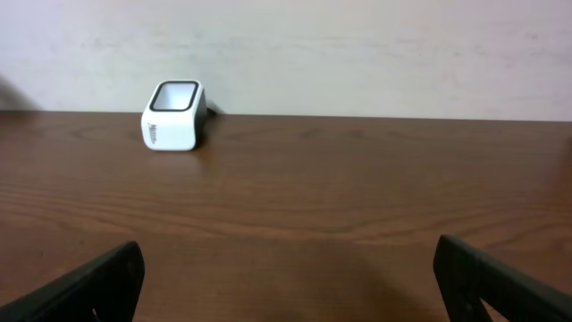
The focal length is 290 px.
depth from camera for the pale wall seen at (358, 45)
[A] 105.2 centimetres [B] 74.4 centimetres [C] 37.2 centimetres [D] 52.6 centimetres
[D]
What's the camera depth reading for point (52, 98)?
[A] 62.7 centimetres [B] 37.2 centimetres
[A]
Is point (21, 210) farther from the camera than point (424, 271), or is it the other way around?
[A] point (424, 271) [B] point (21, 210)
[B]
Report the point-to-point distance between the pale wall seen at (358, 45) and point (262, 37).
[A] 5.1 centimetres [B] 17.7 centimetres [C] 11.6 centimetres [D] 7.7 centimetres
[B]
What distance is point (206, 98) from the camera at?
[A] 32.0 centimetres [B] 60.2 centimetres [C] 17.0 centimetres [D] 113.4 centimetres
[B]
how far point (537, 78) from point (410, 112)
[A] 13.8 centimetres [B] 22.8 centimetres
[B]
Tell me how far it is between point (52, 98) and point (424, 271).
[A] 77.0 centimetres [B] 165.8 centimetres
[A]
